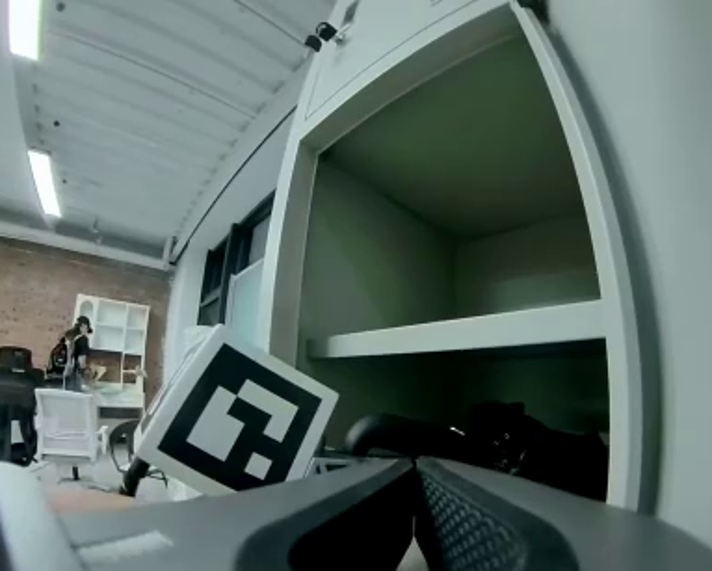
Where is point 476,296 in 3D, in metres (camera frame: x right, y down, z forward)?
(0.234, 0.019, 0.513)

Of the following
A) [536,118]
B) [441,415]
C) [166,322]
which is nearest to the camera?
[536,118]

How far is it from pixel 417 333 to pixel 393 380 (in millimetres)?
189

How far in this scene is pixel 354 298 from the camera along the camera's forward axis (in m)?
0.35

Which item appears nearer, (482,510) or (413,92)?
(482,510)

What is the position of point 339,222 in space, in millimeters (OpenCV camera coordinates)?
(-21, -78, 350)

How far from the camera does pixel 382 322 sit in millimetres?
372

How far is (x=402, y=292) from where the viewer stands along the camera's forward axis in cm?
41.7

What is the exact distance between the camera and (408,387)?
0.38 m

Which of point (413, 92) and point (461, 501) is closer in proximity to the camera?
point (461, 501)

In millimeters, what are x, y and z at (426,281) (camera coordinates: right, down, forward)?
(119, -8, 468)

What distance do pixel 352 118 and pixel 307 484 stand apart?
29.0cm

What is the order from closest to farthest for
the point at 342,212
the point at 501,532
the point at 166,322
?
the point at 501,532, the point at 342,212, the point at 166,322

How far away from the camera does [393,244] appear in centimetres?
42.0

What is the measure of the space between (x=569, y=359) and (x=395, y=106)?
0.43 meters

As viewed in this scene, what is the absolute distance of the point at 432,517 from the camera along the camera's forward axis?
78 mm

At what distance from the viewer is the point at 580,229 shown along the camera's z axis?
0.39 metres

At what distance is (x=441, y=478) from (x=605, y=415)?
0.42 meters

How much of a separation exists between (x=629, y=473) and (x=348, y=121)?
32.2 centimetres

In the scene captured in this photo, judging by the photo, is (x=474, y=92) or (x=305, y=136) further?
(x=305, y=136)

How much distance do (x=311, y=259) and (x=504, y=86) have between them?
259 mm

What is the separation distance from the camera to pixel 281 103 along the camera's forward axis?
174.2cm

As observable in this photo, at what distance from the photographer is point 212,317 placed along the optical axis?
3.07 m
